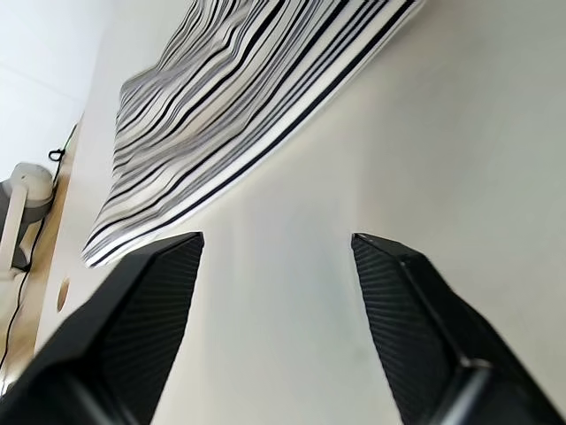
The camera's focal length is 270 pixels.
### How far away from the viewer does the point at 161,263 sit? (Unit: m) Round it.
0.07m.

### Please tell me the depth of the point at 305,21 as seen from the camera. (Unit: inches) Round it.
6in.

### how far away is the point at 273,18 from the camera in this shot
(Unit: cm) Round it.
18cm.

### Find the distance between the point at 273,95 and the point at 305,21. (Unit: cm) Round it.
5cm.

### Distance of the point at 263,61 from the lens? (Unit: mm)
183mm.

